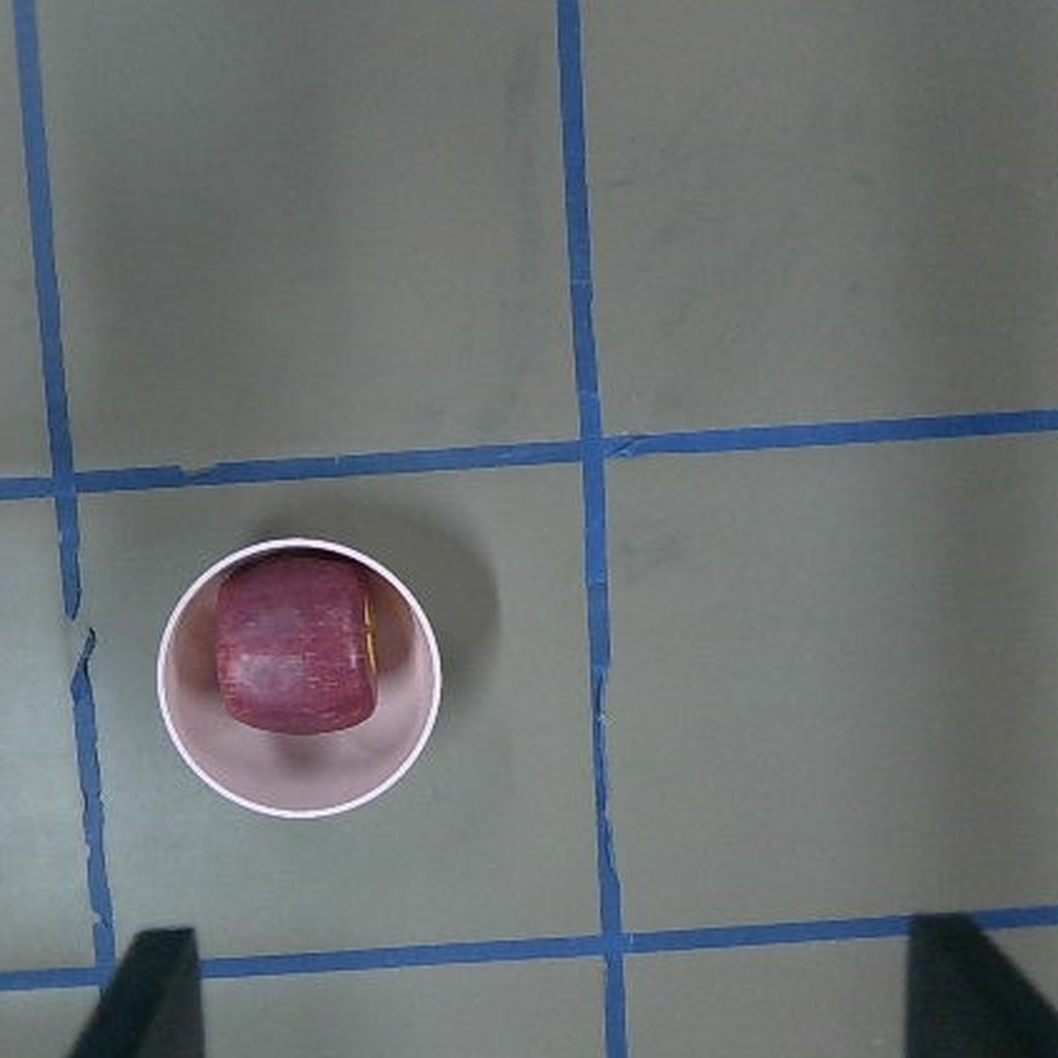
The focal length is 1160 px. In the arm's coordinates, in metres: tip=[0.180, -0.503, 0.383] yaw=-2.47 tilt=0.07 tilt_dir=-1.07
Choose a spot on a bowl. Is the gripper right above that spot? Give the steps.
Bowl: pixel (268, 771)
Spot straight below the gripper: (484, 630)
Error right in the image ≈ -0.097 m
Error up in the image ≈ -0.057 m
Image right, in the arm's axes = (cos(yaw), sin(yaw)) = (cos(-2.47), sin(-2.47)) = (-0.783, -0.622)
Image up, in the arm's axes = (-sin(yaw), cos(yaw)) = (0.622, -0.783)
Move = error right × image right + error up × image up = -0.097 × (-0.783, -0.622) + (-0.057) × (0.622, -0.783) = (0.040, 0.105) m
Goal = tip + move = (0.180, -0.503) + (0.040, 0.105) = (0.220, -0.398) m
Length of the move = √(0.040² + 0.105²) = 0.112 m
Lined up (within 0.02 m)? 0.112 ≥ 0.02, so no
